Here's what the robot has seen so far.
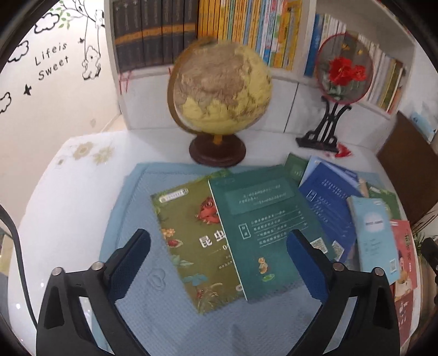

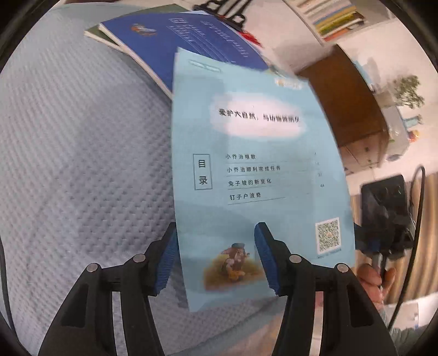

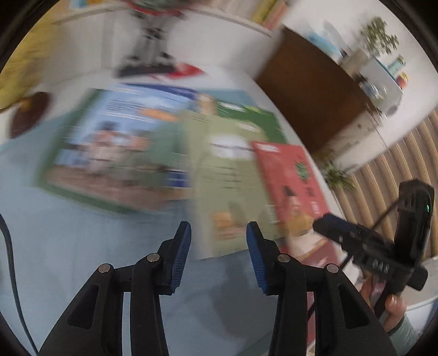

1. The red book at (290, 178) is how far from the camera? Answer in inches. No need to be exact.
12 in.
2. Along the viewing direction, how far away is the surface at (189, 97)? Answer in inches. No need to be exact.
11 in.
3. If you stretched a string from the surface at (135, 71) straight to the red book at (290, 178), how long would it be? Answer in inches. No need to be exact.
17 in.
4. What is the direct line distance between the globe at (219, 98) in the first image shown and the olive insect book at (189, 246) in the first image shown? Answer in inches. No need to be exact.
9 in.
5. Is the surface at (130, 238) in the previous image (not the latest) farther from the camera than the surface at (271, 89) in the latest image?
No.
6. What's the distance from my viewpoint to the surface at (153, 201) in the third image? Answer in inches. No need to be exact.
8 in.
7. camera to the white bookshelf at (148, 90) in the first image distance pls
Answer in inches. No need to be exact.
15 in.
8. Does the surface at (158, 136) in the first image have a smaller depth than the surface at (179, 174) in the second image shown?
No.
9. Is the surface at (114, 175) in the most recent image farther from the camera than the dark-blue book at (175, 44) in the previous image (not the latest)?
Yes.
